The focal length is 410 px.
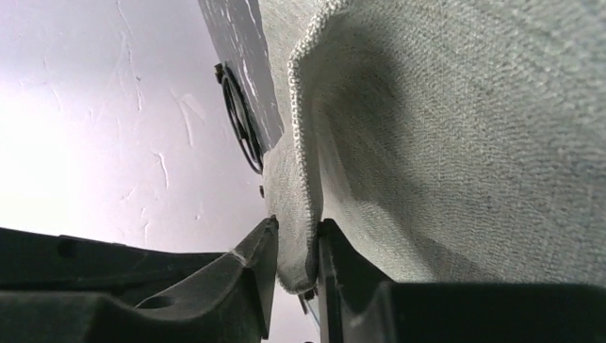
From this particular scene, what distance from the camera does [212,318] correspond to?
65 mm

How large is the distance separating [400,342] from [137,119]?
26.44 inches

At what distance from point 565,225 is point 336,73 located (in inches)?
3.27

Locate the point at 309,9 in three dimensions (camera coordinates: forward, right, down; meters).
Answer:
(0.157, 0.003, -0.062)

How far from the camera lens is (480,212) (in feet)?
0.320

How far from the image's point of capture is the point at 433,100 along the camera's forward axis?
0.319 feet

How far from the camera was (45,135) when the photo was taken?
0.617 m

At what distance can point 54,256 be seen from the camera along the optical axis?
15.6 cm

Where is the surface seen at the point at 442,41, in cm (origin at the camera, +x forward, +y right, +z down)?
(8.4, 2.9, -2.7)

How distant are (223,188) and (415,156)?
0.602 metres

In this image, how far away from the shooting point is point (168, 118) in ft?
2.142

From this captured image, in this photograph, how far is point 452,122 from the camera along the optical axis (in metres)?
0.093

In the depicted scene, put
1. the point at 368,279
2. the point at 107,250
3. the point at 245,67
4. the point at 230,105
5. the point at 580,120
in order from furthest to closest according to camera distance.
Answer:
the point at 230,105 > the point at 245,67 > the point at 107,250 > the point at 368,279 > the point at 580,120

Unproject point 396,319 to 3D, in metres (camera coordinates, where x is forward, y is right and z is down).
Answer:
(0.034, 0.008, 0.013)

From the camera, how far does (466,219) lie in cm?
10.4

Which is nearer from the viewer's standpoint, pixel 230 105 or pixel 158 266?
pixel 158 266

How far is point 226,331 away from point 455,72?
2.70 inches

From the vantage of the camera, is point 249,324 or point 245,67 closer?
point 249,324

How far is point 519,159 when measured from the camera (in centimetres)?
7.7

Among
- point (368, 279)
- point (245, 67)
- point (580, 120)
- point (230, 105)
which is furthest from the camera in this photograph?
point (230, 105)

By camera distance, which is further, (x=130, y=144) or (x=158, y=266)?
(x=130, y=144)

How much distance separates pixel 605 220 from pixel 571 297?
0.126ft
